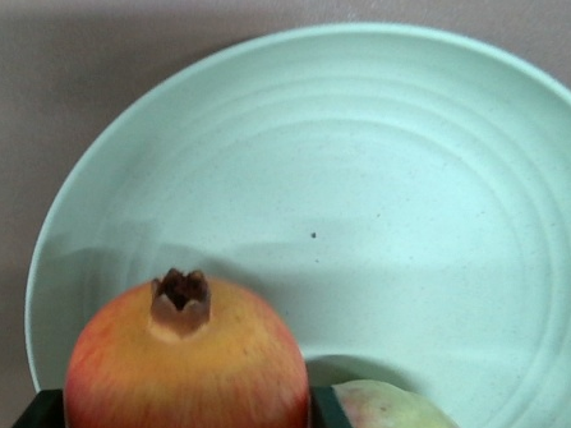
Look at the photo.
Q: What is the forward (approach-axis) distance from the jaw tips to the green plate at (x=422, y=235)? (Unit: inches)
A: Approx. 1.0 in.
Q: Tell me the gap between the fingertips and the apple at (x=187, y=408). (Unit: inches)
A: Approx. 2.1 in.
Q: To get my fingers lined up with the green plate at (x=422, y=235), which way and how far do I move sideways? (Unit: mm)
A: 87 mm right.
